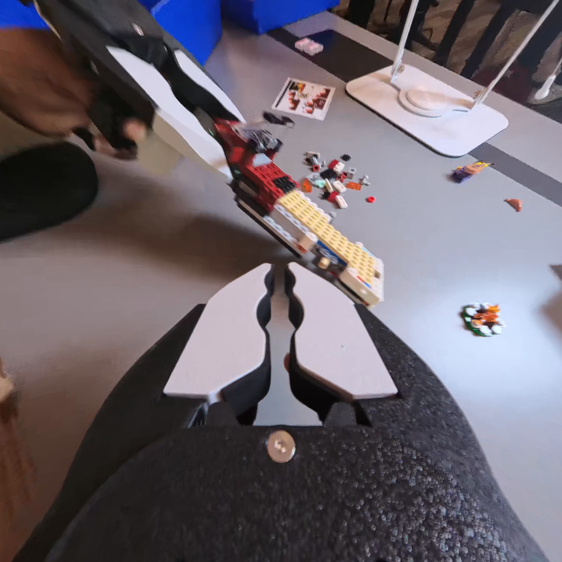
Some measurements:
Distance from camera to point column 121, row 236: does it exceed 400mm?
Answer: Nope.
Does point column 10, row 5 fall at a range of less than 160mm from the camera?
Answer: Nope.
How much deeper does point column 539, row 134 sit in the image than point column 289, row 288? (in millimeters) Reply in plain English.
Answer: About 242mm.
